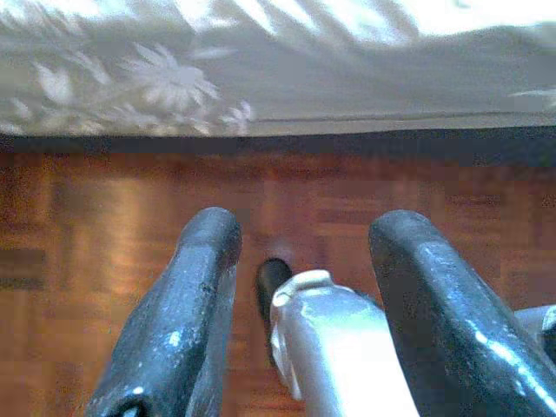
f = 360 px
- distance from camera to point x=182, y=41, in centimetres? Just the number.
= 29.7
- is the floral bed cover seen at x=174, y=78 nearer to camera compared to point x=298, y=227
Answer yes or no.
= yes
- Which sits further from the lens, point x=206, y=111 or point x=494, y=74?
= point x=206, y=111
- Could you tell me how far apart point x=494, y=74 and the floral bed cover seen at x=174, y=78 really are, in centimetres? Just the number.
= 30.6
- What's the camera depth reading for point x=41, y=88, in centimetres? Just the number.
= 35.7
- Please report the distance between the lens and point x=496, y=82. Give it in centimetres. Just the number.
= 33.3
- i need the depth for point x=518, y=80
Give it in centimetres. Just the number.
= 32.8
